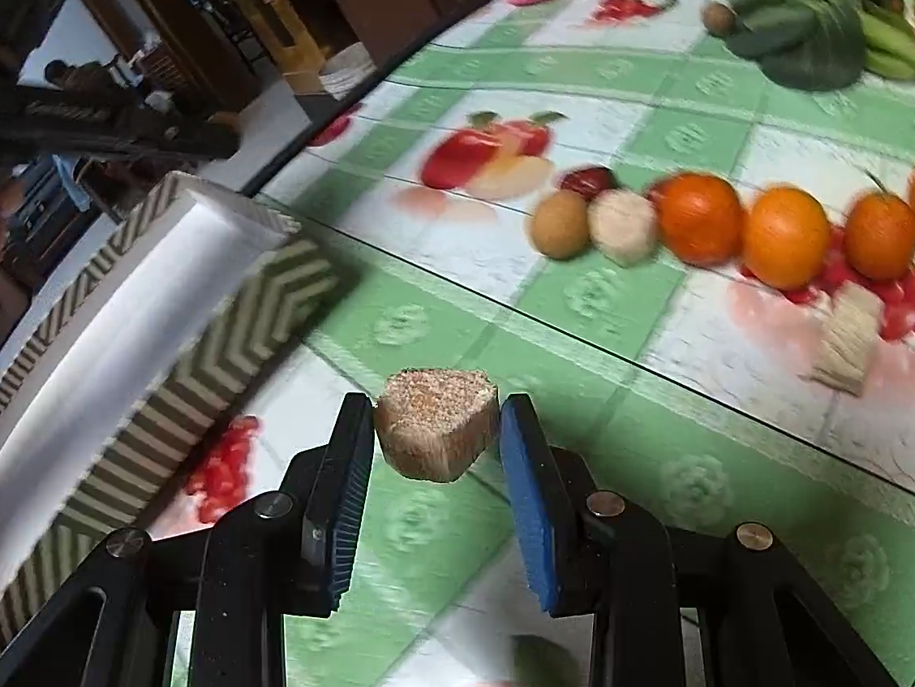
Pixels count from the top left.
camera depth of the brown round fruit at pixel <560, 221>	18.7 cm
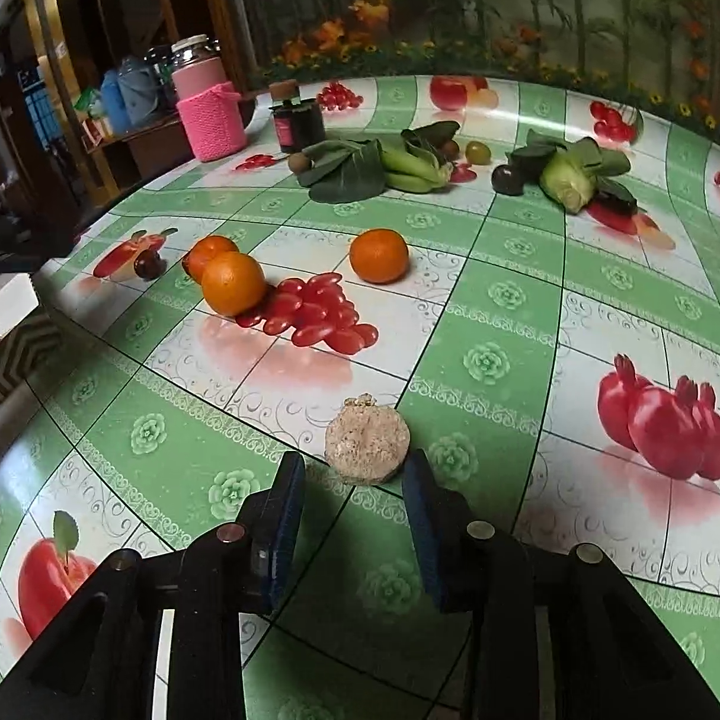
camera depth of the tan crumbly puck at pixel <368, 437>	12.0 cm
